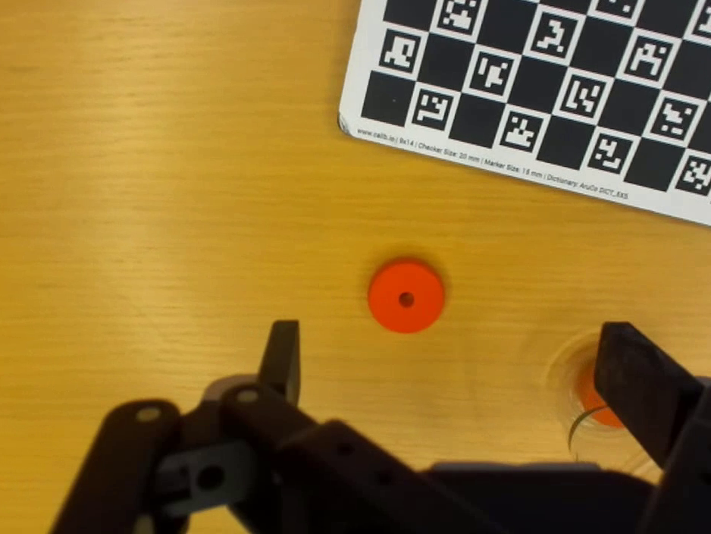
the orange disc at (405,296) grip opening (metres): 0.036
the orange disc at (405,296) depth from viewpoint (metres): 0.272
